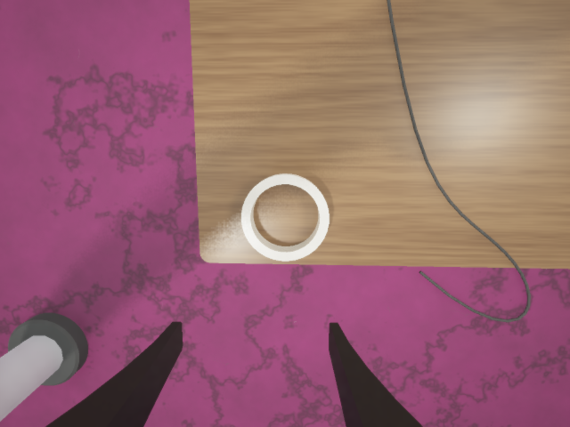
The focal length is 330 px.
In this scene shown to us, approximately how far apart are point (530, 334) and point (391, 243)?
207mm

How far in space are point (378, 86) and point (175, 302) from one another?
346mm

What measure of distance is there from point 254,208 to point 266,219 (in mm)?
19

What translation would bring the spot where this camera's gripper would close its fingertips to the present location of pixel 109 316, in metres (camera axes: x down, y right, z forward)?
(0.082, -0.210, 0.285)

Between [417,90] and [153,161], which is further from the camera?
[153,161]

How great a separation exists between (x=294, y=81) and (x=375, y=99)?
0.090 meters

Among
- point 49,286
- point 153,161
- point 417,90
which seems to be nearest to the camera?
point 417,90

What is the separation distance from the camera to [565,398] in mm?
409

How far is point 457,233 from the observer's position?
1.237 ft

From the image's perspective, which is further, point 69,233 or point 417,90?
point 69,233

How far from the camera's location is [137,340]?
41.6 centimetres

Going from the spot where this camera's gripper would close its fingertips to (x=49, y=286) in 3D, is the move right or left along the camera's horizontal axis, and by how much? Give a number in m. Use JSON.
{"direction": "left", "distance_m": 0.282}

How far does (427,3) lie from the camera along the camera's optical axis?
337mm

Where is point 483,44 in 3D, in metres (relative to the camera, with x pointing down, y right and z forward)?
(-0.176, 0.207, 0.342)

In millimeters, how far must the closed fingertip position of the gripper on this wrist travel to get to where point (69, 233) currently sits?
366

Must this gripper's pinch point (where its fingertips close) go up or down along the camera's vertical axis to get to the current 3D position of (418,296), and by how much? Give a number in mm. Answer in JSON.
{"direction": "down", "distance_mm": 53}

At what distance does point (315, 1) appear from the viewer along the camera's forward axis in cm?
34.0

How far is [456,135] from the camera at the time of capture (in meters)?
0.358

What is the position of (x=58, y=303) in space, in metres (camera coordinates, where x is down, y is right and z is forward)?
(0.113, -0.285, 0.411)

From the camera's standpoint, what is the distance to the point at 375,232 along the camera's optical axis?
380 millimetres

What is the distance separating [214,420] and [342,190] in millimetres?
344

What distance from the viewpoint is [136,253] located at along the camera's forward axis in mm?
396

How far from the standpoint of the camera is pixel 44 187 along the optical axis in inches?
15.17

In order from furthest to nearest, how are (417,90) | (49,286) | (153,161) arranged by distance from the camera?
(49,286) > (153,161) > (417,90)

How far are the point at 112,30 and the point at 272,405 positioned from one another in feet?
1.586

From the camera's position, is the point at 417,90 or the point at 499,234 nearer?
the point at 417,90

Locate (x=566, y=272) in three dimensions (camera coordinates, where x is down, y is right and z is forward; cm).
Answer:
(6.9, 32.8, 38.1)
